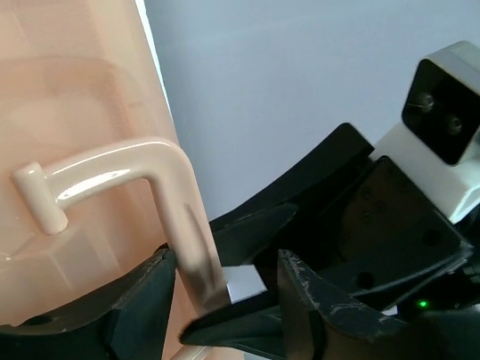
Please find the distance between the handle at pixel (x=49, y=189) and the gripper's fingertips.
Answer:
7.2 cm from the fingertips.
